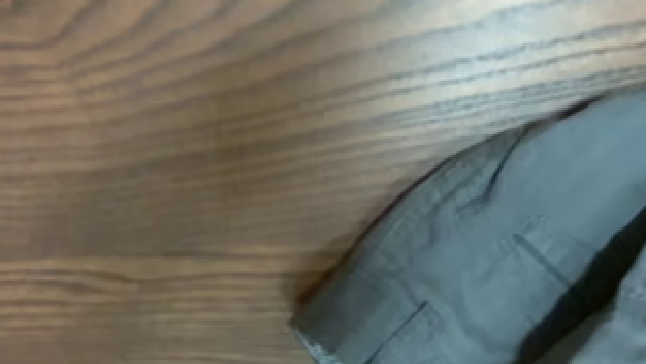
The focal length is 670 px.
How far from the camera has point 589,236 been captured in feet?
1.002

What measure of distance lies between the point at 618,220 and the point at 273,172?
166 mm

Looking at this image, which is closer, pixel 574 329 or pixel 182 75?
pixel 574 329

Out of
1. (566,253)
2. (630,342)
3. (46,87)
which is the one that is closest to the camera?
(630,342)

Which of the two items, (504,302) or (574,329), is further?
(504,302)

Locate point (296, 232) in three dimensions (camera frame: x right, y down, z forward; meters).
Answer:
(-0.012, 0.024, 0.332)

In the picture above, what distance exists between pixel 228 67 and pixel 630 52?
0.190 metres

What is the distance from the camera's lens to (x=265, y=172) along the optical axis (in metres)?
0.329

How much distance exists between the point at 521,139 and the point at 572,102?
33 millimetres

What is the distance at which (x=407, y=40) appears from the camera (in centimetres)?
31.3

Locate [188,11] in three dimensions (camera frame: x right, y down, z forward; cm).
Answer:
(-5.8, -7.6, 32.1)

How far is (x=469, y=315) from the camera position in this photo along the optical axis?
31.4 cm

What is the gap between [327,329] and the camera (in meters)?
0.319

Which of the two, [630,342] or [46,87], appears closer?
[630,342]

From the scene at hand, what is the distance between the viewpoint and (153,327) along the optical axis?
0.345 m

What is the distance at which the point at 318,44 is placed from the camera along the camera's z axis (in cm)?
31.8

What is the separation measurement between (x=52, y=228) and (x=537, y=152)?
9.01 inches

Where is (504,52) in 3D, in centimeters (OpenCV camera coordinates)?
(8.6, -6.1, 31.0)

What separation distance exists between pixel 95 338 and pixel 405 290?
0.152 m

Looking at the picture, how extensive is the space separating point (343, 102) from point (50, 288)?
165mm

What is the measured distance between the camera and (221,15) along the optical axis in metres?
0.320

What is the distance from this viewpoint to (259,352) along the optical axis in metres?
0.342

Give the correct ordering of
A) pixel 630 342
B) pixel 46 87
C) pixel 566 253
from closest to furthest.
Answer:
pixel 630 342 < pixel 566 253 < pixel 46 87
